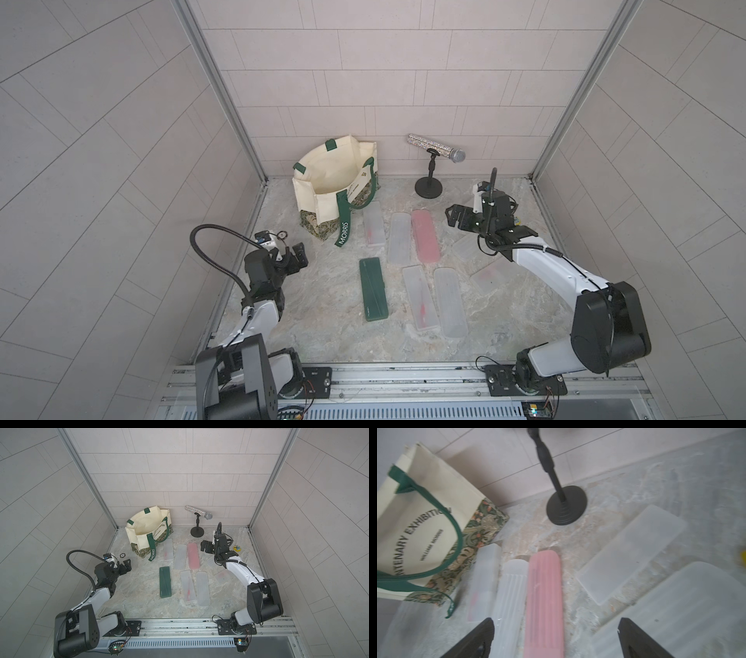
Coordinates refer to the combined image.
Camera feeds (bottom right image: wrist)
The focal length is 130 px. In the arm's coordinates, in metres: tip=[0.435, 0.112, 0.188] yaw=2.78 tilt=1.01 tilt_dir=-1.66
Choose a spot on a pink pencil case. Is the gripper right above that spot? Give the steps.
Pink pencil case: at (544, 597)
Where the gripper would land: (594, 621)
Offset right in the image ≈ -0.097 m
Offset up in the image ≈ 0.041 m
Image right, in the arm's axes = (cos(yaw), sin(yaw)) = (cos(2.78), sin(2.78)) = (-0.935, 0.354)
Image up, in the arm's axes = (-sin(yaw), cos(yaw)) = (-0.354, -0.935)
Move = offset right × image right + offset up × image up = -0.097 × (-0.935, 0.354) + 0.041 × (-0.354, -0.935) = (0.076, -0.073) m
Target = tip + move = (0.435, 0.112) + (0.076, -0.073) = (0.511, 0.039) m
Distance to move = √(0.076² + (-0.073)²) = 0.105 m
Lined up (within 0.02 m)? 0.105 ≥ 0.02, so no
